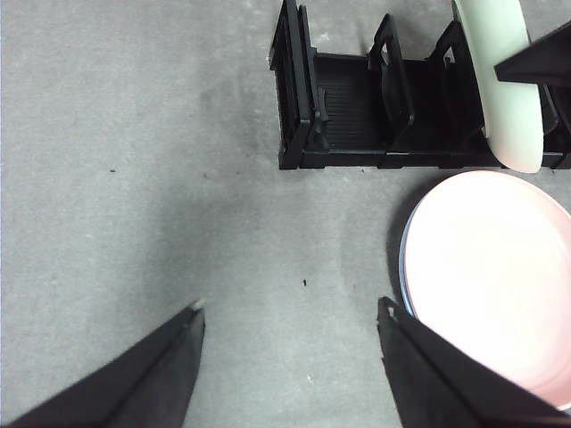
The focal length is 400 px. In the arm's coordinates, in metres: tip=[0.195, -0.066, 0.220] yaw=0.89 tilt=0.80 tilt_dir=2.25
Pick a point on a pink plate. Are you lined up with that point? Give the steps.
Pink plate: pixel (486, 250)
Spot straight below the gripper: (239, 360)
Error right in the image ≈ 0.221 m
Error up in the image ≈ 0.097 m
Image right, in the arm's axes = (cos(yaw), sin(yaw)) = (cos(0.89), sin(0.89)) = (0.629, 0.777)
Image up, in the arm's axes = (-sin(yaw), cos(yaw)) = (-0.777, 0.629)
Move = error right × image right + error up × image up = 0.221 × (0.629, 0.777) + 0.097 × (-0.777, 0.629) = (0.064, 0.233) m
New position = tip + move = (0.195, -0.066) + (0.064, 0.233) = (0.259, 0.167) m
Length of the move = √(0.064² + 0.233²) = 0.242 m
Lined up (within 0.02 m)? 0.242 ≥ 0.02, so no
